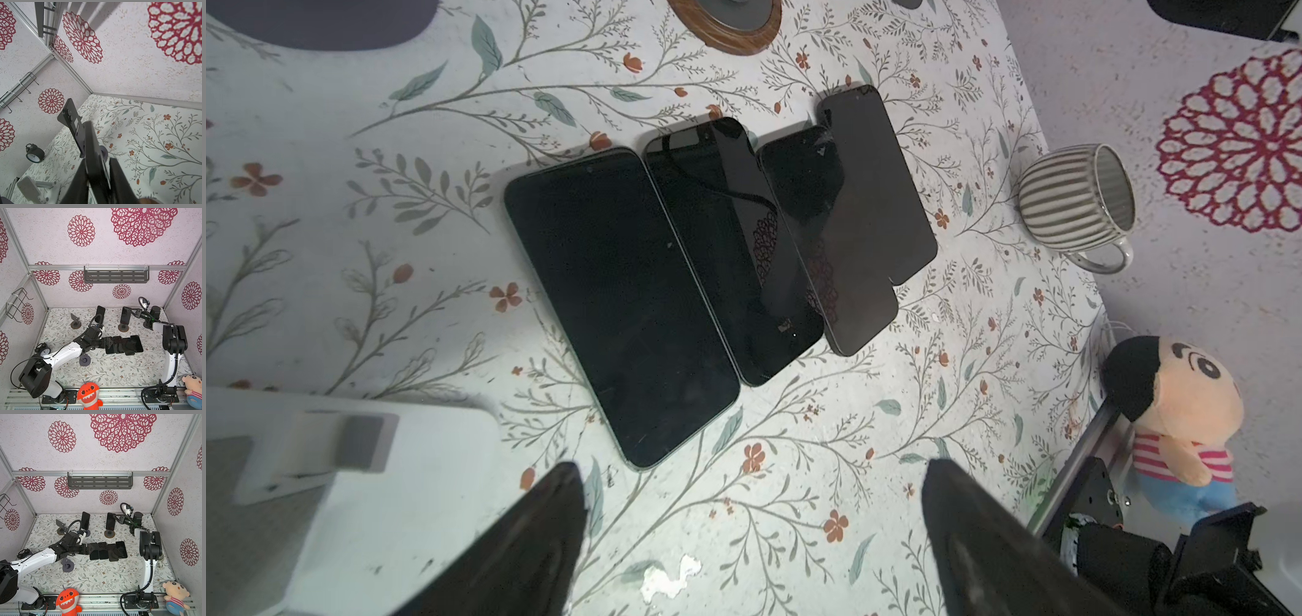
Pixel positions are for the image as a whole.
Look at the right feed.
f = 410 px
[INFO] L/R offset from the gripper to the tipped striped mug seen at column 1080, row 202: right: 31 centimeters
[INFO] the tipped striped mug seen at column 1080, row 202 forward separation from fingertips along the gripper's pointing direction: 30 centimeters
